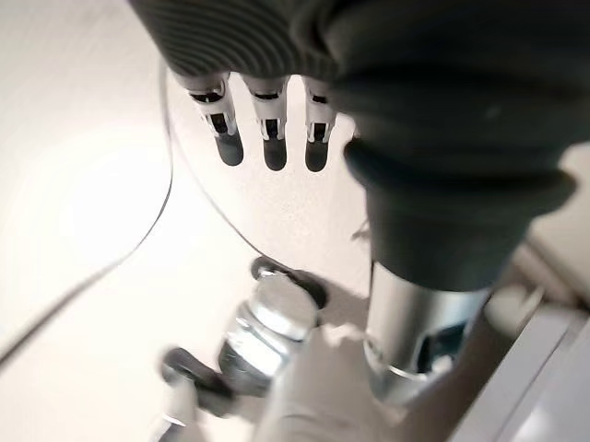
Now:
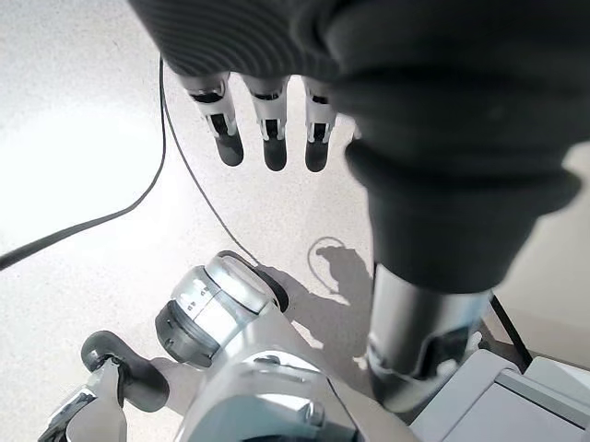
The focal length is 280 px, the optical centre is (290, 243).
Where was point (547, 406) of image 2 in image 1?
out of view
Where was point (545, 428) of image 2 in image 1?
out of view
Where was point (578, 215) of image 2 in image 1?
out of view
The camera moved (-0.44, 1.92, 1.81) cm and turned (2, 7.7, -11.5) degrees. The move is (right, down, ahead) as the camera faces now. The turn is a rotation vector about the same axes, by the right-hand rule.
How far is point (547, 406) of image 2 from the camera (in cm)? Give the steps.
In image 1: out of view, so can't triangulate
Depth ~ 46.8 cm
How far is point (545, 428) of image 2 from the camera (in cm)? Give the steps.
In image 1: out of view, so can't triangulate
Depth ~ 44.1 cm
